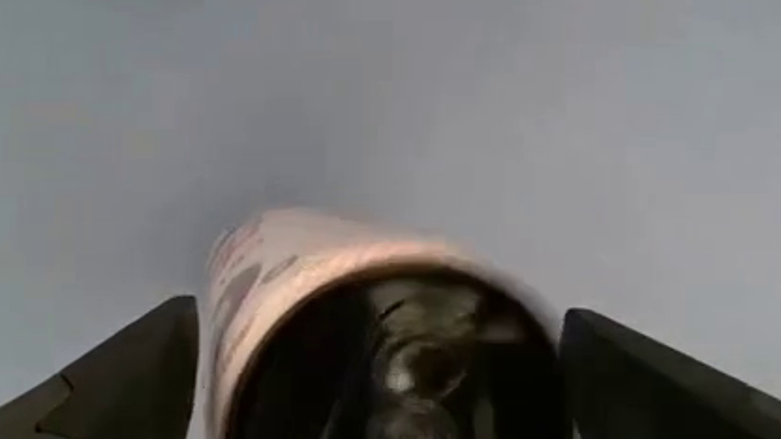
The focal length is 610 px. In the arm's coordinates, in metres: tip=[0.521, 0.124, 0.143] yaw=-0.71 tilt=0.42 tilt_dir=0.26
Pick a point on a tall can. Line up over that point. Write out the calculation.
Tall can: pixel (389, 424)
Going straight down, the gripper lands at: (389, 337)
Error right in the image ~ -0.003 m
Error up in the image ~ -0.012 m
Image right, in the arm's axes = (cos(yaw), sin(yaw)) = (cos(-0.71), sin(-0.71)) = (0.758, -0.652)
Image up, in the arm's axes = (-sin(yaw), cos(yaw)) = (0.652, 0.758)
Move = error right * image right + error up * image up = -0.003 * (0.758, -0.652) + (-0.012) * (0.652, 0.758) = (-0.010, -0.007) m
New position = tip + move = (0.521, 0.124) + (-0.010, -0.007) = (0.511, 0.117) m
Distance to move = sqrt((-0.010)**2 + (-0.007)**2) = 0.012 m
Already lined up (within 0.02 m)? 0.012 < 0.02, so yes
